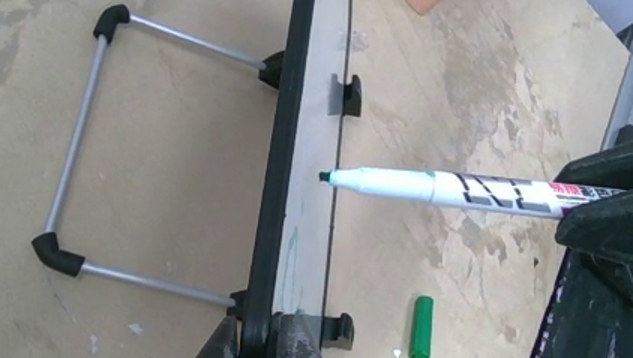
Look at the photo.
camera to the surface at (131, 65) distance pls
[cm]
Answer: The z-distance from the camera to the surface at (131, 65) is 36.6cm.
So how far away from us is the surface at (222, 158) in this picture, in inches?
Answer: The distance between the lens and the surface at (222, 158) is 14.8in.
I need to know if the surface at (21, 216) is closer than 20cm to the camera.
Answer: No
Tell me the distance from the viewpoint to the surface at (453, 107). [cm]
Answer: The surface at (453, 107) appears at a camera distance of 52.2cm.
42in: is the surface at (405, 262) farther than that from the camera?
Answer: No
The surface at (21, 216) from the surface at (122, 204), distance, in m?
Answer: The surface at (21, 216) and the surface at (122, 204) are 0.049m apart.
